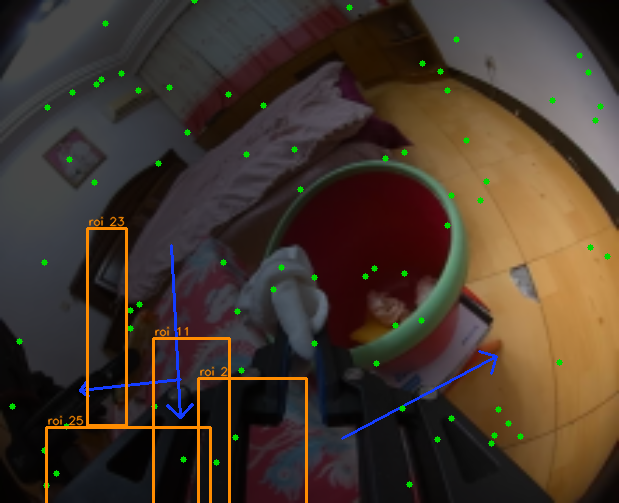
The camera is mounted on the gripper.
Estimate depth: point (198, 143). 289.6 cm
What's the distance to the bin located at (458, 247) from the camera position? 15.6 cm
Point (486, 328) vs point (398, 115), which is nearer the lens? Point (486, 328)
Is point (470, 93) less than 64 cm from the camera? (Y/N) N
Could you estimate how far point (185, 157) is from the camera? 269.2 cm
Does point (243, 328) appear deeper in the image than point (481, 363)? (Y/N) N
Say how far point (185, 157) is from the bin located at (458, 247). 337.2 cm
